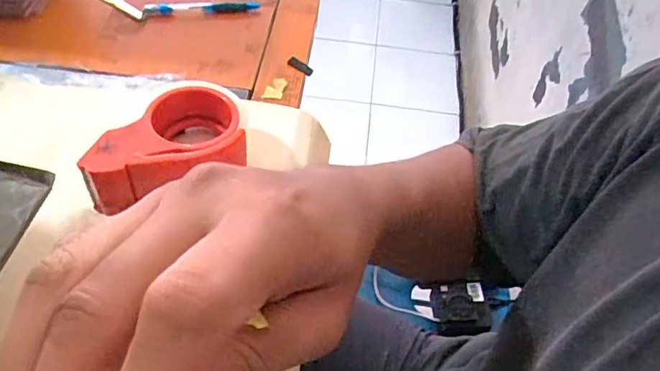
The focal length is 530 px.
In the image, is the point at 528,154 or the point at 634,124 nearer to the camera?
the point at 634,124

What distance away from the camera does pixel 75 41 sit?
0.644 meters

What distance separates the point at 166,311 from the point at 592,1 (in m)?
0.884

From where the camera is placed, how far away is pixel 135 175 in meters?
0.435

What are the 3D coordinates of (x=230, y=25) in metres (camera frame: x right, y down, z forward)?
(-0.118, -0.190, 0.635)

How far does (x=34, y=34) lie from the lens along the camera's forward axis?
64.5 centimetres

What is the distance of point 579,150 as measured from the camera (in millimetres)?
307

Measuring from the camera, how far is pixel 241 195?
6.46 inches

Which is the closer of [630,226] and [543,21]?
[630,226]

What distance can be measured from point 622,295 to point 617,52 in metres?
0.655

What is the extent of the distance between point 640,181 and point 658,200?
0.050ft

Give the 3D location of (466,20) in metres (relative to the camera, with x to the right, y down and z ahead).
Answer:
(0.464, -0.559, 1.810)

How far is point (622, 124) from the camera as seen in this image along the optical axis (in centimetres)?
28.4

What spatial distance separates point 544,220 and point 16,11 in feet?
2.089

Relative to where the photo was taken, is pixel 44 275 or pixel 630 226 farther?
pixel 630 226

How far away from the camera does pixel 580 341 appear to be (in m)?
0.262

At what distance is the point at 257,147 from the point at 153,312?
1.384 ft

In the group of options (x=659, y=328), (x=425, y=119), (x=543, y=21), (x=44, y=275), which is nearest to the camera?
(x=44, y=275)

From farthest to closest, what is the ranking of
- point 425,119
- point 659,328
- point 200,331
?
point 425,119 → point 659,328 → point 200,331

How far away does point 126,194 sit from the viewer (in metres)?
0.450

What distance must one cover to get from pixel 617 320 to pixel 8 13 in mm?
706

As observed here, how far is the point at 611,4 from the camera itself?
79.5 cm

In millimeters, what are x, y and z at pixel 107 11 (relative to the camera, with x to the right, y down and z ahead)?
(-270, -211, 648)
